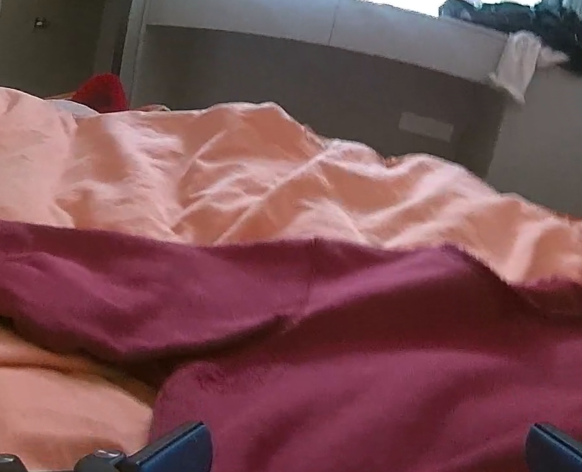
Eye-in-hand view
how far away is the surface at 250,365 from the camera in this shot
23.7 cm from the camera.
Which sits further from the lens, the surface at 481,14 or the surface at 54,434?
I think the surface at 481,14.
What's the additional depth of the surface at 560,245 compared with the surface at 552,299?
About 18.2 cm further away.
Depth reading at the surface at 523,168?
Roughly 163.3 cm.
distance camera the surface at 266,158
That's 57.3 cm.
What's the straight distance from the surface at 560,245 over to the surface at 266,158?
That's roughly 34.9 cm.
